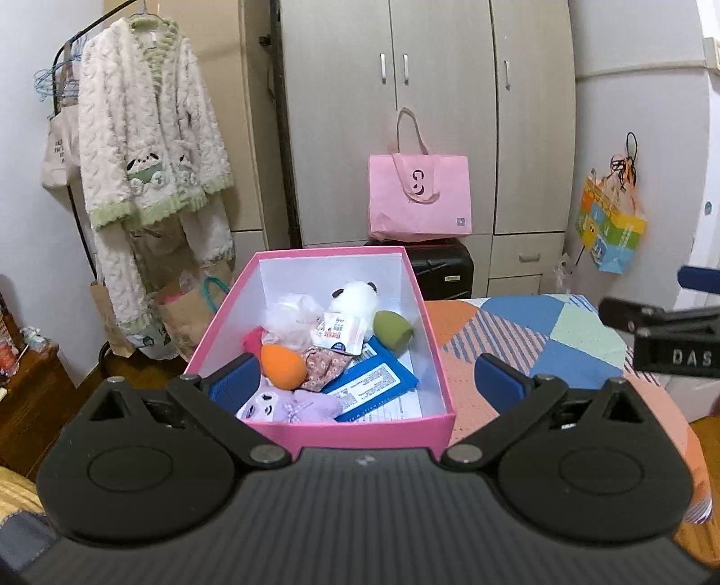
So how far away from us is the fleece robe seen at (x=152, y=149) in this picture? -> About 75.1 centimetres.
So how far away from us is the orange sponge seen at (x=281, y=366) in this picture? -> About 31.2 centimetres.
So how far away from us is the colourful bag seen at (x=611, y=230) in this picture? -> About 75.4 centimetres.
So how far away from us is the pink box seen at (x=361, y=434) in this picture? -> About 19.8 centimetres.
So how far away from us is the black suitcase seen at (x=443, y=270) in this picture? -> About 98.5 centimetres.
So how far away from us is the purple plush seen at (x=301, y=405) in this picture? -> About 28.7 centimetres.
